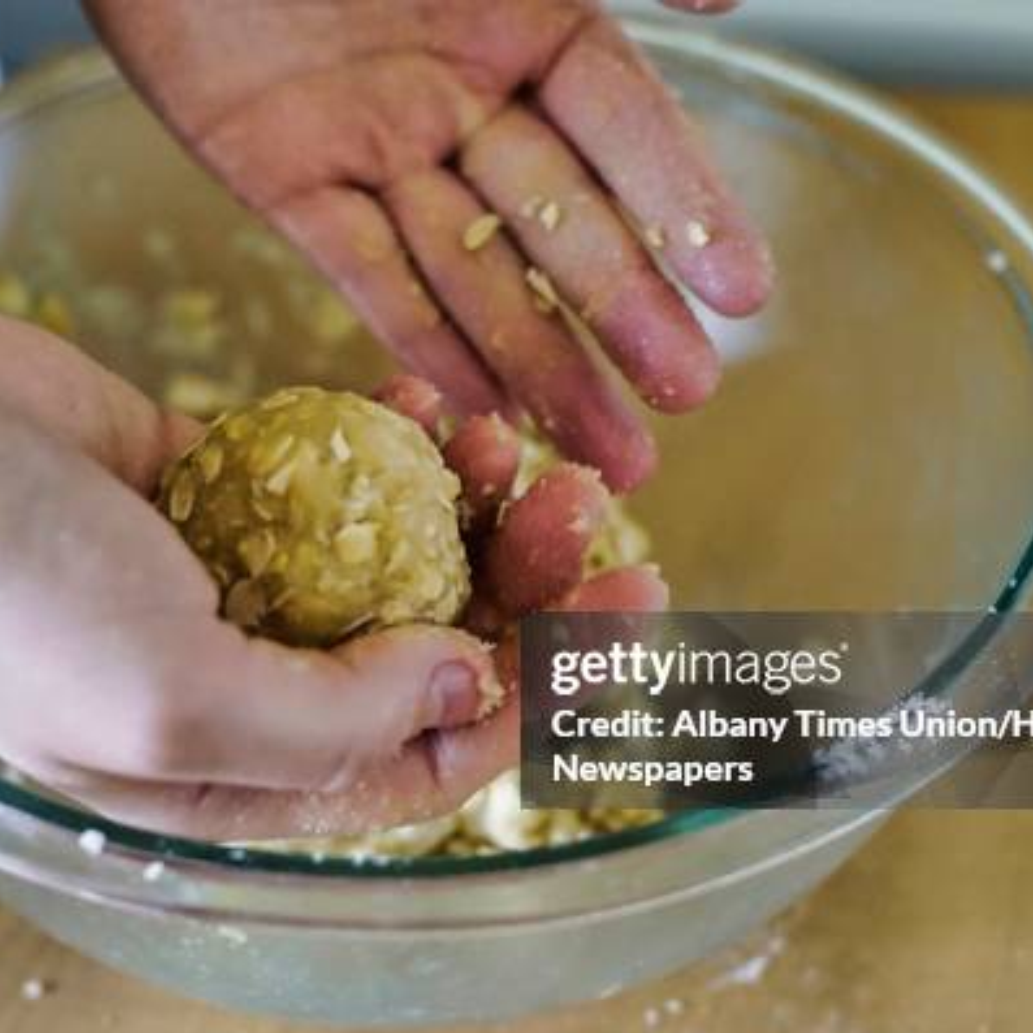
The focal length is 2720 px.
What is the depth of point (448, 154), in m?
0.549
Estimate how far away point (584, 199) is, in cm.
52.5
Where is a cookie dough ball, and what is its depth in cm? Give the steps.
Location: (321, 519)
Endpoints: (175, 464), (469, 576)
Span in the image = √((469 − 175)² + (576 − 464)²) = 315 px
True span ≈ 5.3 cm
Distance = focal length × true span / span in the image = 2720 × 5.3 / 315 = 45.8 cm
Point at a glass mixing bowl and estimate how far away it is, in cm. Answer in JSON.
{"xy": [745, 511], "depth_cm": 58.6}
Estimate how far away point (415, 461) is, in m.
0.465
